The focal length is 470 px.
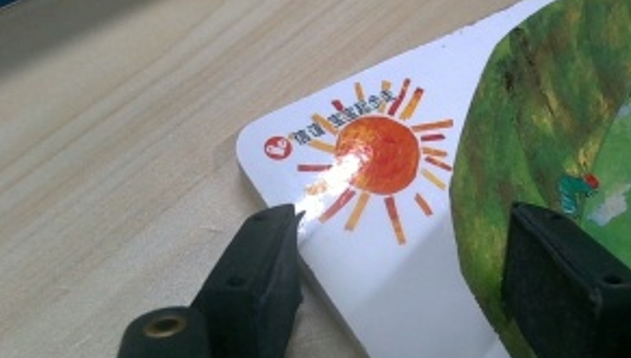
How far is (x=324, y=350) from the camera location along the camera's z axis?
0.11 m

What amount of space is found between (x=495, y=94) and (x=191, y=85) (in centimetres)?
8.5

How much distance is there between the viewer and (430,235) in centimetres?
9.6

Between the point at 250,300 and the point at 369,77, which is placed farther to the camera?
the point at 369,77

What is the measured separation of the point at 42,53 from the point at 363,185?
0.10 m

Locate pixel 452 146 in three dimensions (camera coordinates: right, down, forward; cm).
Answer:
(3.2, -0.8, 11.0)

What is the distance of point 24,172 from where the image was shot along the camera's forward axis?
12.3 cm

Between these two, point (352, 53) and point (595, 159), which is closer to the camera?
point (595, 159)

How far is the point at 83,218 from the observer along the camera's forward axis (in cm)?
11.8

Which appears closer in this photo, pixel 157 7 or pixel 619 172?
pixel 619 172

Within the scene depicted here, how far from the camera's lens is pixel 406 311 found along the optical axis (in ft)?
0.29

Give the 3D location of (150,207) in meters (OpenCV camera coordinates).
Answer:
(-0.041, 0.007, 0.121)

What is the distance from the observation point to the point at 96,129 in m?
0.13

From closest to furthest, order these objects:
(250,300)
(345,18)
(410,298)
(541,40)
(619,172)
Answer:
(250,300), (410,298), (619,172), (541,40), (345,18)

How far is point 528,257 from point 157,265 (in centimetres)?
8.2

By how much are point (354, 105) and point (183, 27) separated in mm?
69

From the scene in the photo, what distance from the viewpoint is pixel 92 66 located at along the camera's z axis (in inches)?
5.53

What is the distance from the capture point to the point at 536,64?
0.434 feet

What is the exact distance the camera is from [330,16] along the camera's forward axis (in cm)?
16.1

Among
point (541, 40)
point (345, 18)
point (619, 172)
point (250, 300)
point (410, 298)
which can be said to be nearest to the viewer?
point (250, 300)

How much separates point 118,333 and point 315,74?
89 mm

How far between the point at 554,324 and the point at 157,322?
0.06 metres

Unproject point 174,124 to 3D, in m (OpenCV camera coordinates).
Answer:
(-0.038, -0.015, 0.134)
